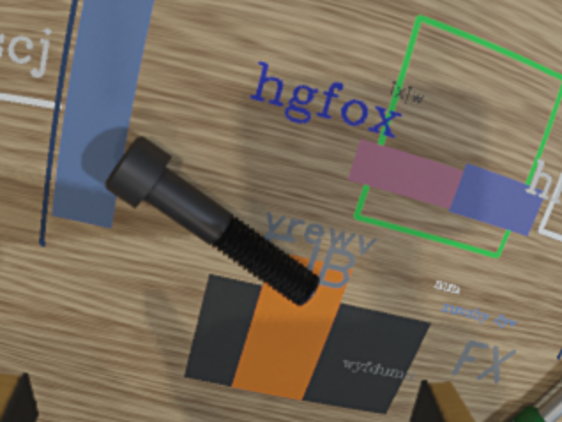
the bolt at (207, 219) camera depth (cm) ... 14.9
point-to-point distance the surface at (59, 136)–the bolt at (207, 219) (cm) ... 5.3
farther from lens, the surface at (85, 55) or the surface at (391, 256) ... surface at (391, 256)
